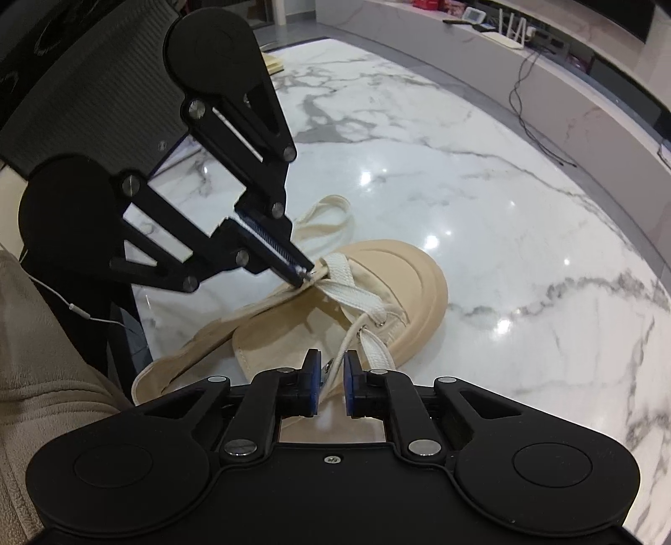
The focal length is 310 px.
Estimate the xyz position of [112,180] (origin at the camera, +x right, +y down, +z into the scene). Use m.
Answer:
(-0.080, -0.037, 0.089)

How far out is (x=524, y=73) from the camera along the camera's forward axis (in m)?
0.954

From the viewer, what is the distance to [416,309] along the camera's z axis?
0.666ft

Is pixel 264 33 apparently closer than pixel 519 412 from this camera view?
No

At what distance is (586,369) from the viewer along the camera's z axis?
0.738 feet

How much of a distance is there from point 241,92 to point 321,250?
0.197 metres

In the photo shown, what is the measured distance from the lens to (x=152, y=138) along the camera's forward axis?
0.092m

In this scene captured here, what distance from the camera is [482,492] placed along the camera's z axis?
3.7 cm

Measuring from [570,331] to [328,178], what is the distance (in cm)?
31.2

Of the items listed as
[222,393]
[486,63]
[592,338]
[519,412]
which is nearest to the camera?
[519,412]

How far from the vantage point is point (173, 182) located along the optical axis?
36.4 centimetres

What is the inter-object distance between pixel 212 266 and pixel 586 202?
477 millimetres

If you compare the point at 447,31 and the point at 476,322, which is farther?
the point at 447,31

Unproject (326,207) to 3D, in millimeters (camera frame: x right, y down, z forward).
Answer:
(-7, -79, 325)

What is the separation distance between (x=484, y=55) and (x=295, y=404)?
1.641 meters

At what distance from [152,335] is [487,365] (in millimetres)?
306

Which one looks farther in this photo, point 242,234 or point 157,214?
point 242,234

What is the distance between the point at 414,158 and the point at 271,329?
0.282m

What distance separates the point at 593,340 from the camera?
9.37 inches

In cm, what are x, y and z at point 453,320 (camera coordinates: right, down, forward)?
(10.5, 3.3, 26.0)

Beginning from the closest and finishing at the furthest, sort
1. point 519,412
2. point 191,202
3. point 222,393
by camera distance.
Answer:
point 519,412 < point 222,393 < point 191,202

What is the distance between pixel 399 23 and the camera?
4.373 ft

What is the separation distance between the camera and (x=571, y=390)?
21.8 centimetres
